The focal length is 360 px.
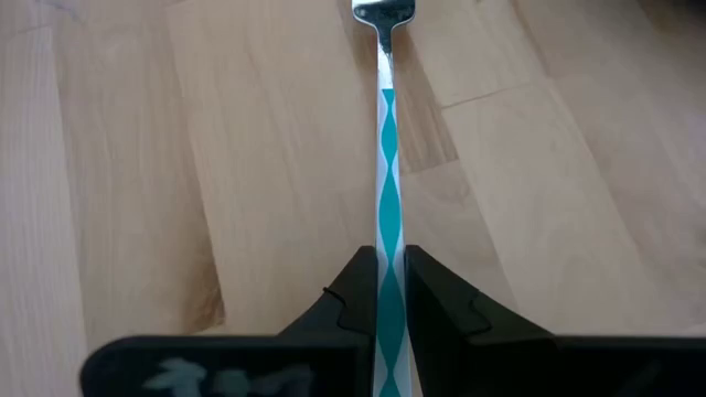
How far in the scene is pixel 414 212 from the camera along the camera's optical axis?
0.115 meters

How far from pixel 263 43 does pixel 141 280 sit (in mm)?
93

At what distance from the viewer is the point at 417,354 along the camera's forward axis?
0.085m

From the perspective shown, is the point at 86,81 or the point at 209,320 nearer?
the point at 209,320

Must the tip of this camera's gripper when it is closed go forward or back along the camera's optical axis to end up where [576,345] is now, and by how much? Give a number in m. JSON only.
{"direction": "back", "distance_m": 0.075}

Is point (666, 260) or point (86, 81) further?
point (86, 81)

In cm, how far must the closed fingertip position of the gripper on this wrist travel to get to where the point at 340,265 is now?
1.5

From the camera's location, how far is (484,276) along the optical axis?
0.359 feet

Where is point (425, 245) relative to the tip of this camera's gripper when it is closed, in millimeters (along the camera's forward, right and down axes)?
(3, 12, -4)

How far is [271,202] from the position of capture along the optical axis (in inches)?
4.58

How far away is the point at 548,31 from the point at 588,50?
1.6 centimetres

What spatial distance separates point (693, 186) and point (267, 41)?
0.510 feet

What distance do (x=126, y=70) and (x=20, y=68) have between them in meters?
0.041

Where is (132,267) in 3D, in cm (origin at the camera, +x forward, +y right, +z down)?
(11.1, -7.0, 2.1)

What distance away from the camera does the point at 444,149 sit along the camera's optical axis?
0.395ft

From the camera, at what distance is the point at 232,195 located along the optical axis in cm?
11.7

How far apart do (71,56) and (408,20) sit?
12.8 centimetres

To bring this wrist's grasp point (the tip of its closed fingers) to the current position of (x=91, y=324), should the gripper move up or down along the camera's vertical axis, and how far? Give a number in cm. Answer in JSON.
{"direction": "down", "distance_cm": 2.0}

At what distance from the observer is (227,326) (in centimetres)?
10.7

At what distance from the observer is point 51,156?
122 mm

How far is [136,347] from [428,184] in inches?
3.80

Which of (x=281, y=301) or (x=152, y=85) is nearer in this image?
(x=281, y=301)

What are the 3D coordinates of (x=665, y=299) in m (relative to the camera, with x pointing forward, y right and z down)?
(0.107, 0.095, 0.030)

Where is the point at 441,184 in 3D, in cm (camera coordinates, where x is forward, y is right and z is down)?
(11.7, 2.9, -0.5)

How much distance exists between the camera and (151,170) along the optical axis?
120mm
